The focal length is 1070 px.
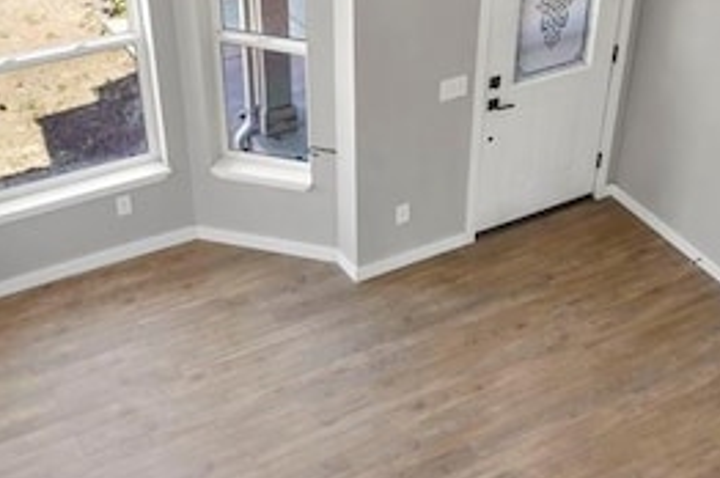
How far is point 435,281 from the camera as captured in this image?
246 inches

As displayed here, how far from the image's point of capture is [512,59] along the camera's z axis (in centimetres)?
611

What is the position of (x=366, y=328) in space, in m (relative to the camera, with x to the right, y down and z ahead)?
(0.05, 0.49, 5.90)

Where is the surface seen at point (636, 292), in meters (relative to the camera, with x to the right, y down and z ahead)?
(1.62, 0.31, 6.13)

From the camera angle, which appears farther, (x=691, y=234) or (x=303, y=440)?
(x=691, y=234)

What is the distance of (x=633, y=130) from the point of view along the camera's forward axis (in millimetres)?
6636

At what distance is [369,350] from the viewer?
18.9 feet

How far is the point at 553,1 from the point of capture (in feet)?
20.0

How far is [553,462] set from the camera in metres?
5.06

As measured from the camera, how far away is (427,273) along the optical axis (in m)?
6.31

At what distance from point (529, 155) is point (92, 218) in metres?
2.56

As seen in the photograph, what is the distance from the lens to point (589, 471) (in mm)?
5011

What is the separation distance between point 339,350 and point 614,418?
1.50 meters

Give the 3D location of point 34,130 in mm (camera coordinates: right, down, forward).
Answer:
(-1713, -570, 5983)

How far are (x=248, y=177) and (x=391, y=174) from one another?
2.80 ft

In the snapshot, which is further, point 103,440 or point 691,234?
point 691,234

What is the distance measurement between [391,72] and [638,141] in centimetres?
182

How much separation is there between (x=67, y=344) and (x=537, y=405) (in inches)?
97.7

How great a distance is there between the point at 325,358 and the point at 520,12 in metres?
2.21

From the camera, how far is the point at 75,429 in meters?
5.31
